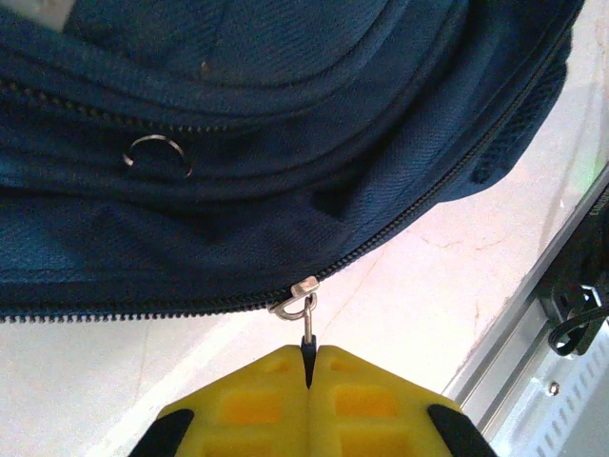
Range to the spot at pixel 43,363? About 12.1 cm.
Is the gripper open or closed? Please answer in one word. Closed
How much is the distance from the spot located at 533,353 to the spot at pixel 30,281? About 28.7 cm.
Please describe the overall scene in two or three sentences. A dark blue fabric bag with zippers lies on a pale surface, and a yellow gripper reaches in from the bottom of the view. The tips of the gripper are at a metal zipper pull on the edge of the bag. Part of a metallic structure with a black cable is visible on the right.
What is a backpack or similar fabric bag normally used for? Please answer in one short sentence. It is normally used for carrying and storing personal belongings.
What distance is the spot at pixel 587,238 from the camera at? About 26.6 cm.
In this picture, how far from the camera is the spot located at 533,353? About 25.5 cm.
